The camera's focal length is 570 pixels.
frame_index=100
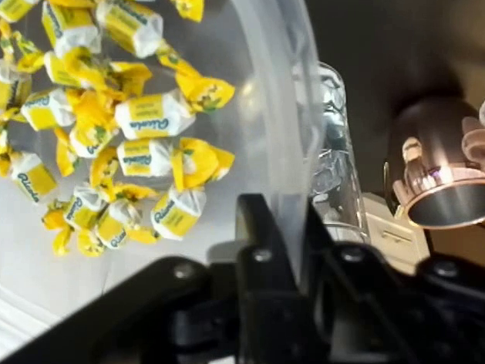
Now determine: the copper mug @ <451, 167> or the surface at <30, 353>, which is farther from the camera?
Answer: The copper mug @ <451, 167>.
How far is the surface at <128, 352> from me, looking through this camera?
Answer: 10.0 cm.
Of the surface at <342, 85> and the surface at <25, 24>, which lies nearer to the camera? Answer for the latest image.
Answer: The surface at <25, 24>.
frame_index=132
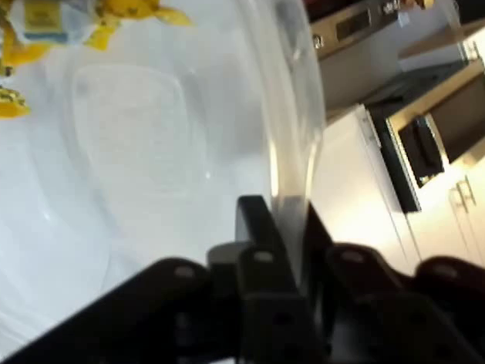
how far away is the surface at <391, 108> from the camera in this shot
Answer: 253.8 cm.
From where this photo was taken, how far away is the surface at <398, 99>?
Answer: 257.4 cm.
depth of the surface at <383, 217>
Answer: 265.9 cm.
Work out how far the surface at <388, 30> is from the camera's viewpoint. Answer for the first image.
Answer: 46.0 cm.
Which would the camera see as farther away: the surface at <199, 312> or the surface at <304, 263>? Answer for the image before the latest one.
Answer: The surface at <304, 263>.
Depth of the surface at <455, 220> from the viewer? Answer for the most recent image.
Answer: 281.8 cm.
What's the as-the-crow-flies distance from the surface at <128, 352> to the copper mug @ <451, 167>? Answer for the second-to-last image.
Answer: 44.5 cm.
